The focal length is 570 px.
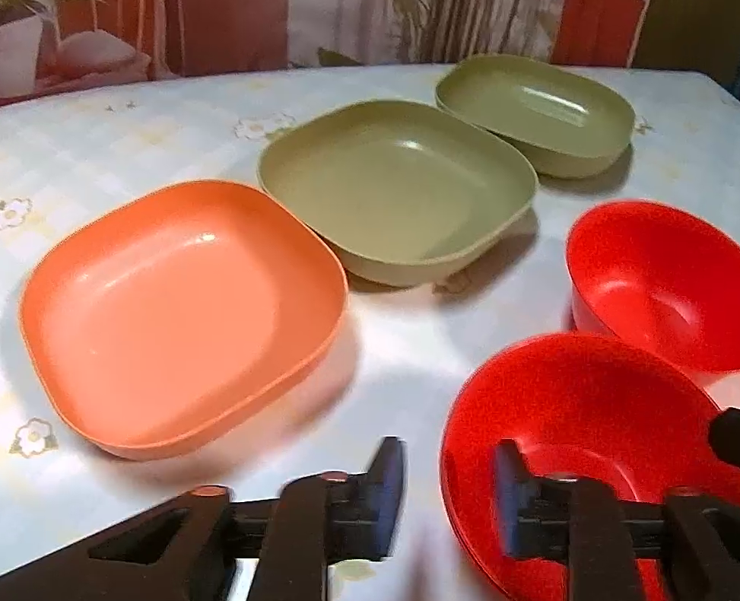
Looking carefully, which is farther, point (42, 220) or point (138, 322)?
point (42, 220)

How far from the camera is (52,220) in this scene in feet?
1.020

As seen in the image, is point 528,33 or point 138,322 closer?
point 138,322

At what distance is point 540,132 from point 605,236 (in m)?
0.153

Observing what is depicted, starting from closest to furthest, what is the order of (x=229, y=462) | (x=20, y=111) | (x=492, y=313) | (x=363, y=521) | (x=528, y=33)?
(x=363, y=521) → (x=229, y=462) → (x=492, y=313) → (x=20, y=111) → (x=528, y=33)

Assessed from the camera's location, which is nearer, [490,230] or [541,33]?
[490,230]

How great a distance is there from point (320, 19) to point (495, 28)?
17.3 cm

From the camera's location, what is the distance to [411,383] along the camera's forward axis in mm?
247

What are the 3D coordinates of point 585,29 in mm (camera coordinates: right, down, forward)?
(216, -285, 516)

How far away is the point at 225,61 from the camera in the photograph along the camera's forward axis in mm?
524

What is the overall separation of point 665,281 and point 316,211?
0.194 meters

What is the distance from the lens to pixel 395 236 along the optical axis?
0.304m

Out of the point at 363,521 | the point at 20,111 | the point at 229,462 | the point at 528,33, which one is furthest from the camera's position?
the point at 528,33

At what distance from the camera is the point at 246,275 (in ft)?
0.912

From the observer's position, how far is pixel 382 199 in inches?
12.70

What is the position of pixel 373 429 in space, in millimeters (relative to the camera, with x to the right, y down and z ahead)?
(1, 53, 231)

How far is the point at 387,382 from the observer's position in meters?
0.247

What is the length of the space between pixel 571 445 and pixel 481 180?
0.624 feet

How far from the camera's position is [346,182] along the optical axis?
33.0cm

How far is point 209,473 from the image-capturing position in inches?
8.41

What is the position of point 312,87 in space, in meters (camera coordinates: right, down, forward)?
(-0.048, -0.167, 0.428)

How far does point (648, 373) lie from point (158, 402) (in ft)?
0.628

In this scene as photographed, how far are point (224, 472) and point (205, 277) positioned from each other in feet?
0.335
